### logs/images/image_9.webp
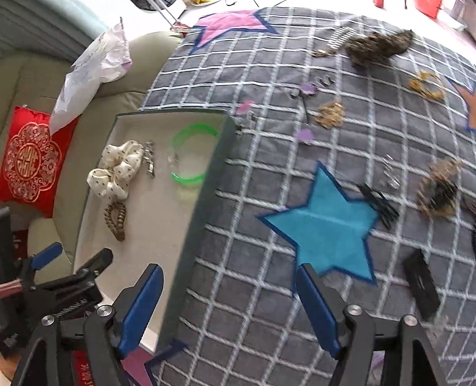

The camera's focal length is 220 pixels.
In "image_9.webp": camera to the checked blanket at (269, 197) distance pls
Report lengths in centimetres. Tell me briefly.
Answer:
That's 22.3 centimetres.
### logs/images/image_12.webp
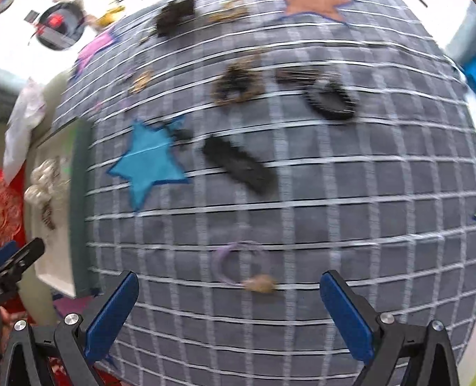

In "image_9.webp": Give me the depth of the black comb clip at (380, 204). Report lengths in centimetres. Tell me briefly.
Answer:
About 18.4 centimetres.
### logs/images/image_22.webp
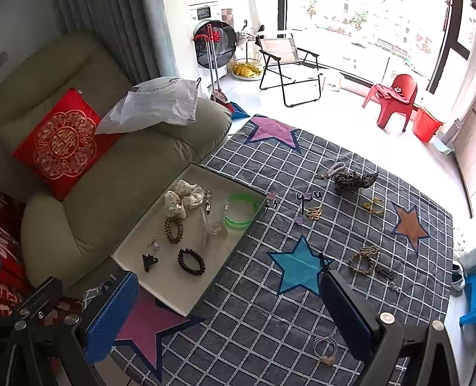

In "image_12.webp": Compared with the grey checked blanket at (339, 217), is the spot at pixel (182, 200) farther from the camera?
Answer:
Yes.
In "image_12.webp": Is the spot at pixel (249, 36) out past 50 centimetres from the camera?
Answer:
No.
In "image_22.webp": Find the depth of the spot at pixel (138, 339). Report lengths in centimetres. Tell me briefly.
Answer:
Maybe 30.8 centimetres.
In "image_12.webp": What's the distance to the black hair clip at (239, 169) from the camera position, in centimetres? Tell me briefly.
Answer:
About 21.0 centimetres.
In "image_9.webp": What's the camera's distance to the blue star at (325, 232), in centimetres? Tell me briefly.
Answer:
Approximately 19.6 centimetres.
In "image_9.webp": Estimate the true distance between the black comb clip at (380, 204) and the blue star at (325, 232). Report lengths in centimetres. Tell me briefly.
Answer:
It's about 6.6 centimetres.
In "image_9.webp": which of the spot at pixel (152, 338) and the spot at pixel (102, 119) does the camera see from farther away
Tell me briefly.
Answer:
The spot at pixel (102, 119) is further.
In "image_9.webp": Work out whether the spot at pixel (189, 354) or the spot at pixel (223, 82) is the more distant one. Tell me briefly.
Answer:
That's the spot at pixel (223, 82).
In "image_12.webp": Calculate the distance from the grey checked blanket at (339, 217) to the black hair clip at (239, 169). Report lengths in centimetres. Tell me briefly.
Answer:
I'd say 10.6 centimetres.
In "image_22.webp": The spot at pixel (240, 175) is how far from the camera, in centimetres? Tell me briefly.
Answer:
It's roughly 53.4 centimetres from the lens.
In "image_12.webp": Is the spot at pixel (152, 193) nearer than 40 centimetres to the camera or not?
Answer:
Yes.
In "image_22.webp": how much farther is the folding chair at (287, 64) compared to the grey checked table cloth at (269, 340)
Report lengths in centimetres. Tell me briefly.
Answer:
Estimated 143.2 centimetres.
